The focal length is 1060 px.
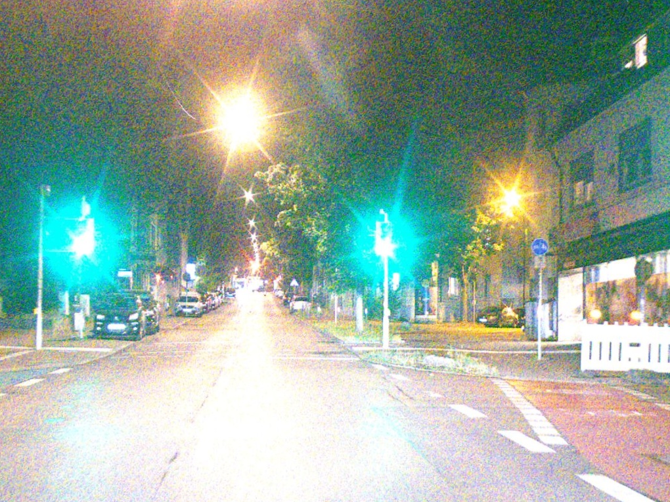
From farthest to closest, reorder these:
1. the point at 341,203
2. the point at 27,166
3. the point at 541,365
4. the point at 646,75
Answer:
the point at 27,166, the point at 341,203, the point at 646,75, the point at 541,365

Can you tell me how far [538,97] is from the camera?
4717cm

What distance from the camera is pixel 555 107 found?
151ft

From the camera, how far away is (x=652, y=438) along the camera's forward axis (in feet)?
38.4

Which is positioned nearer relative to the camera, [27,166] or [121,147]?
[27,166]

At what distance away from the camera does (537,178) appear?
4724 centimetres

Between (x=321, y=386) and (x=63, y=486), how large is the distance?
963cm

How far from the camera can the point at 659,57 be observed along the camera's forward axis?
29.7 metres

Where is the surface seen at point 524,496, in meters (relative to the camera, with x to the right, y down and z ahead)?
(1.48, 1.83, 8.23)

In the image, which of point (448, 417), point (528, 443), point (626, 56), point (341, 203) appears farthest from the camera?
point (341, 203)

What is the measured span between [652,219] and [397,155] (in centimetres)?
1047

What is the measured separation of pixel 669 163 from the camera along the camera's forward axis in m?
27.6

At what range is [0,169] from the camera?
43.3 meters

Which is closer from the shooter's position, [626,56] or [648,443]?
[648,443]

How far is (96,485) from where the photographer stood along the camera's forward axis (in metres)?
8.65

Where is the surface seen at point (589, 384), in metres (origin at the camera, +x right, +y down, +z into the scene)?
(4.96, 2.48, 20.67)

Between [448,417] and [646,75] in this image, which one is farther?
[646,75]

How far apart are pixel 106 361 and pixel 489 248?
4880 cm

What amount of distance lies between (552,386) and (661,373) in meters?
4.48

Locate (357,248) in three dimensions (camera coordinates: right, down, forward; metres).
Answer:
(0.80, -0.09, 38.43)

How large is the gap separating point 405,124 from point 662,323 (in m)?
13.7

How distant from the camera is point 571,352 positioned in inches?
1180

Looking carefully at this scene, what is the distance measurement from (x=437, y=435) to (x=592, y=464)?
7.73ft
